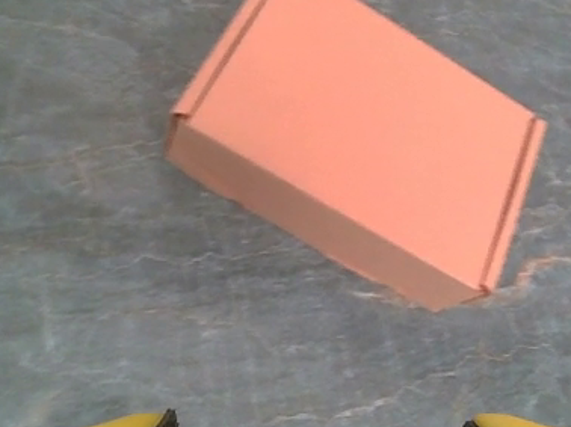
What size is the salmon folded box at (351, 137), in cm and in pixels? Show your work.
Physical size: about 15.4 cm
Edge pixels: (213, 49), (512, 239)
Apparent size = sqrt((512 - 213)^2 + (239 - 49)^2) = 354 px
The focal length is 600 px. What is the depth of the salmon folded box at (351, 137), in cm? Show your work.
Depth = focal length * physical size / apparent size = 600 * 15.4 / 354 = 26.1 cm
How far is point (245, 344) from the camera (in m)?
0.254
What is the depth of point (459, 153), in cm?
27.2
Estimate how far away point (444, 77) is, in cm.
28.2
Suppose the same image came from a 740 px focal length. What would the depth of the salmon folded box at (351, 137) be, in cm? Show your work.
Depth = focal length * physical size / apparent size = 740 * 15.4 / 354 = 32.2 cm
